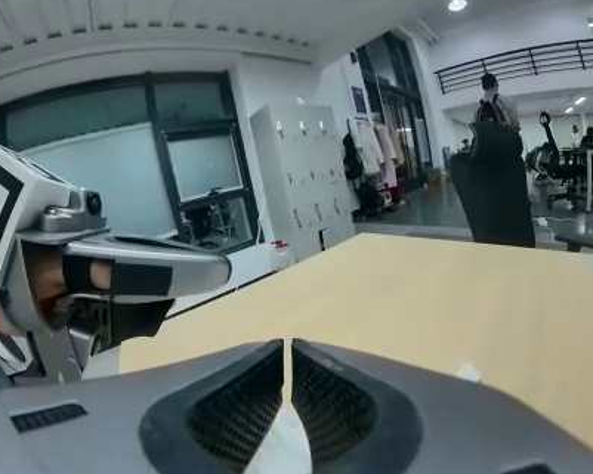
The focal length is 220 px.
[request] Depth to the point at 314,188, please. Measure in centimetres. Tell me briefly.
[reply] It's about 228 cm away.
[request] Of the point at 346,265 and the point at 385,306, which is a longer way from the camera? Tell me briefly.
[reply] Probably the point at 346,265.
[request] Need depth of the point at 337,186 from the camera. Measure in centimetres. Tell me briefly.
[reply] Around 249 cm.
